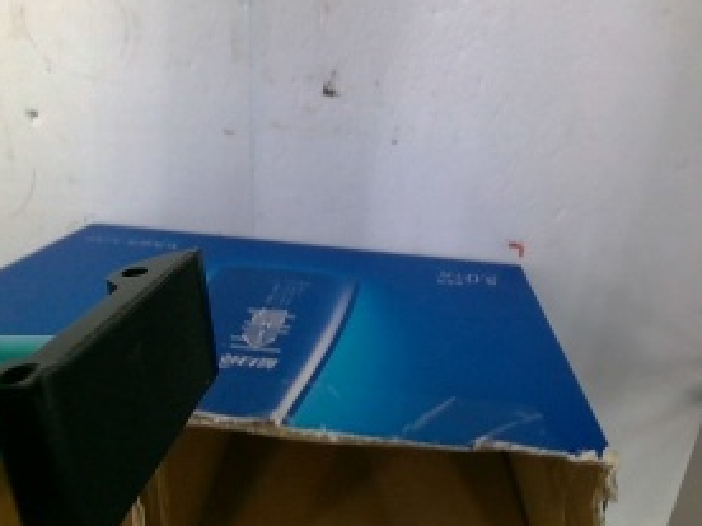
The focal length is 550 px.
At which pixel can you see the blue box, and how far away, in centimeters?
(354, 344), 21.8 centimeters

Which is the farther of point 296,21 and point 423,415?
point 296,21

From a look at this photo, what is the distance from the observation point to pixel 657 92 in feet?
0.890

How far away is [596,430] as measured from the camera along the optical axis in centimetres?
17.4

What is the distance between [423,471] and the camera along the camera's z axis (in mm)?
286

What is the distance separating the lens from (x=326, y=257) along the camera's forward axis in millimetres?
302

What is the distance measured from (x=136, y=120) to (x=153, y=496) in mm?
191

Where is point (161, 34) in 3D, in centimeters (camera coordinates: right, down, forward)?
(-9.4, -11.5, 28.7)

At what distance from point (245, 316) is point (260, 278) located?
4.0 cm

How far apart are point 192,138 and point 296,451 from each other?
0.175 meters

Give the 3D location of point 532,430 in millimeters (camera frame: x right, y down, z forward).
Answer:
(59, 54, 172)

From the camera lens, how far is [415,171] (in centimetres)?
29.9

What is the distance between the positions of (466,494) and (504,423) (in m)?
0.116

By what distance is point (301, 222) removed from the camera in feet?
1.033

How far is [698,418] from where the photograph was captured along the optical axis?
1.108 ft

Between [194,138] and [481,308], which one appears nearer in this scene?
[481,308]

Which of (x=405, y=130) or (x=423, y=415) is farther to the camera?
(x=405, y=130)

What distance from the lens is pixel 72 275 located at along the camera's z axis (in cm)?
26.1
